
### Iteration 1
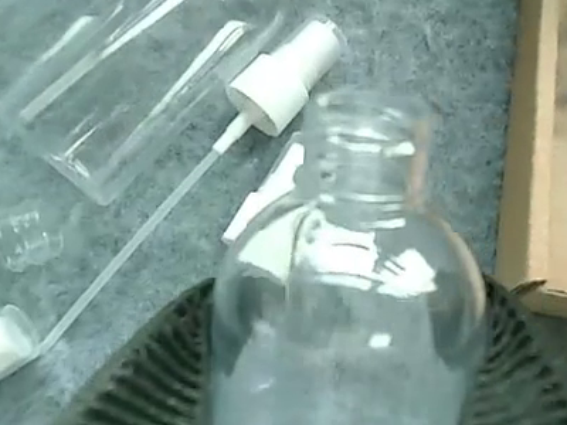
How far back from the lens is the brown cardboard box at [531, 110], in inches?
7.0 inches
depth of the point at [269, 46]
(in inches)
9.0 inches

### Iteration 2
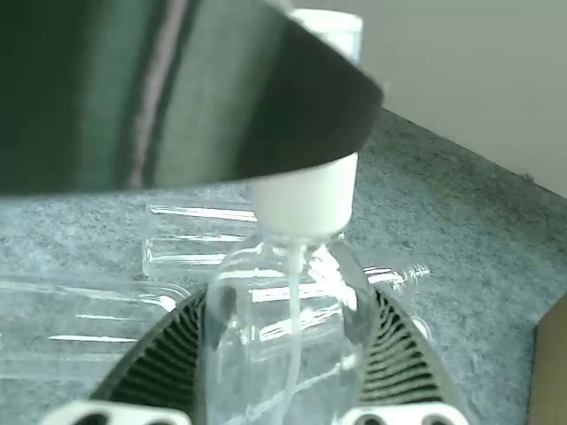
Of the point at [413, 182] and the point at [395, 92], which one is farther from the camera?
the point at [395, 92]
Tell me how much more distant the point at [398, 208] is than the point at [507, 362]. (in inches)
3.2 inches

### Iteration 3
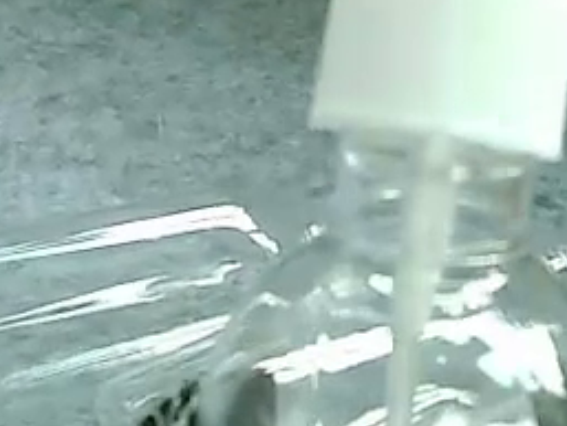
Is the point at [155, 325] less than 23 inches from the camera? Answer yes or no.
yes

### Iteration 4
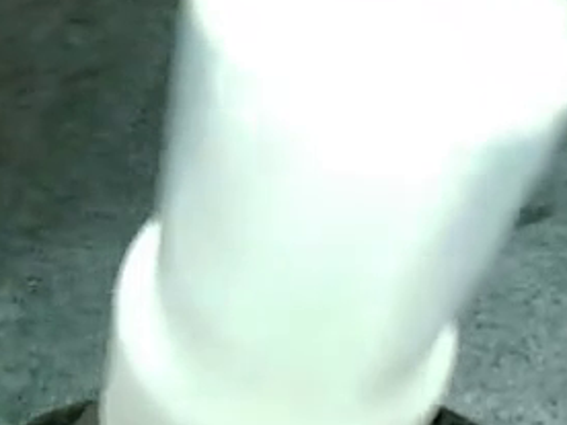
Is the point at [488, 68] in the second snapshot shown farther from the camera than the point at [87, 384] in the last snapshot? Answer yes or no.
yes
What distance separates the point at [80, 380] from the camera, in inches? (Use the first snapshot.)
8.0 inches
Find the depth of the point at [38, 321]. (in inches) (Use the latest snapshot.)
8.1 inches
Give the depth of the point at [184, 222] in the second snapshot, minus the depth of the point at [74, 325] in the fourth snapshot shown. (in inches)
1.6 inches
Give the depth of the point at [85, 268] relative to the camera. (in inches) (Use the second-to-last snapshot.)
10.5 inches
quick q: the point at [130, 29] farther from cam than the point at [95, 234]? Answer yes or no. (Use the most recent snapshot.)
yes
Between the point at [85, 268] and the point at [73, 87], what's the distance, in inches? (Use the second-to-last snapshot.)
3.2 inches
